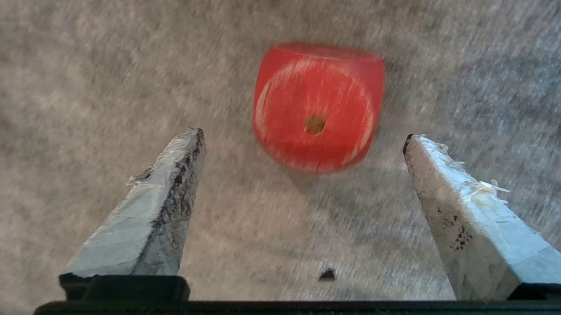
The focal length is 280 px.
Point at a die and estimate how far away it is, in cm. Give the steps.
Location: (318, 106)
Endpoints: (253, 99), (378, 118)
Apparent size = √((378 − 253)² + (118 − 99)²) = 126 px
Actual size ≈ 5.4 cm
Depth = focal length × actual size / apparent size = 280 × 5.4 / 126 = 12.0 cm
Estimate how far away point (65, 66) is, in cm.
19.2
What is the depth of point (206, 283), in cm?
25.5
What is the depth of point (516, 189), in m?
0.171
